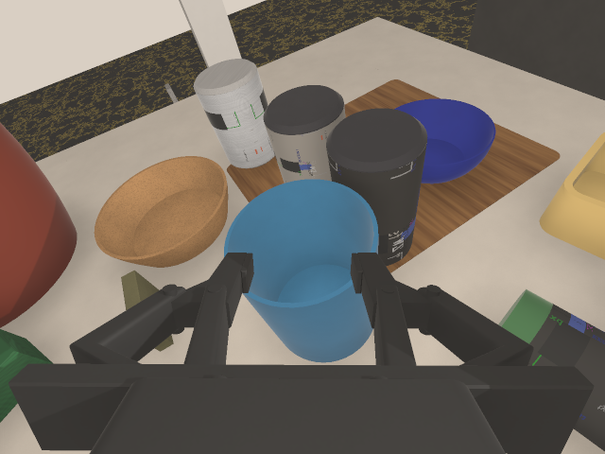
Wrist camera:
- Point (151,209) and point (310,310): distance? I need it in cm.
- 31.0 cm
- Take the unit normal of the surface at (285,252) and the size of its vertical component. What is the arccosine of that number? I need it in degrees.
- 89°
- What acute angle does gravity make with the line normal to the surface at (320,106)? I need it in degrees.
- 0°
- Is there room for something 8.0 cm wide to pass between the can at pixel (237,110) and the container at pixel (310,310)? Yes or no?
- Yes
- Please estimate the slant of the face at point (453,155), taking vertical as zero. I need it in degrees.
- 90°
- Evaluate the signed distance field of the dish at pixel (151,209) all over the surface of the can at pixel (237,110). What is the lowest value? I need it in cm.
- 2.9 cm
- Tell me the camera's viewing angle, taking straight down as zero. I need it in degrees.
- 40°
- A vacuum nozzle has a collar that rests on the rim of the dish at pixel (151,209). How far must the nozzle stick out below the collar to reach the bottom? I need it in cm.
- 3.9 cm
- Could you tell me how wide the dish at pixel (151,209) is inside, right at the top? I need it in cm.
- 14.3 cm
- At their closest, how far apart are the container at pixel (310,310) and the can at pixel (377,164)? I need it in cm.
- 0.6 cm
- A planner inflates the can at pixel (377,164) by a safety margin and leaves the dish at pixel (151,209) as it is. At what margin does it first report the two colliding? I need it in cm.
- 12.1 cm
